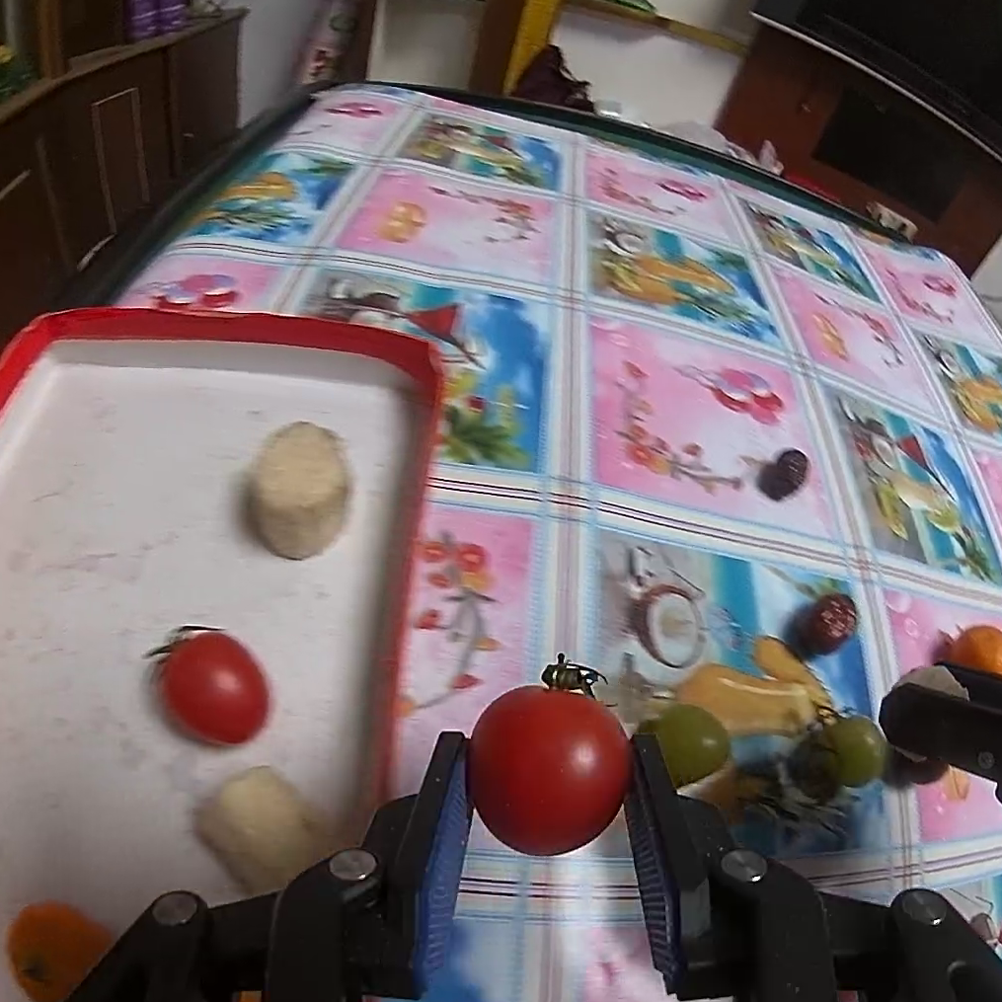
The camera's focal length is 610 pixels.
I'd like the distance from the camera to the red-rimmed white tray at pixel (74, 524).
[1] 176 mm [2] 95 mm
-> [1] 176 mm
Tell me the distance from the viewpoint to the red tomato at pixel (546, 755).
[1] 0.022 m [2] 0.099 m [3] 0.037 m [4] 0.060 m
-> [2] 0.099 m
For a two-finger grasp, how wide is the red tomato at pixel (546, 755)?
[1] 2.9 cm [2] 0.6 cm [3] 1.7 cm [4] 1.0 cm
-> [1] 2.9 cm
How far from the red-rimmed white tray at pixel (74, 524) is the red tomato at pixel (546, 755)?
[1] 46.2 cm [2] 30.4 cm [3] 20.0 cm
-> [3] 20.0 cm
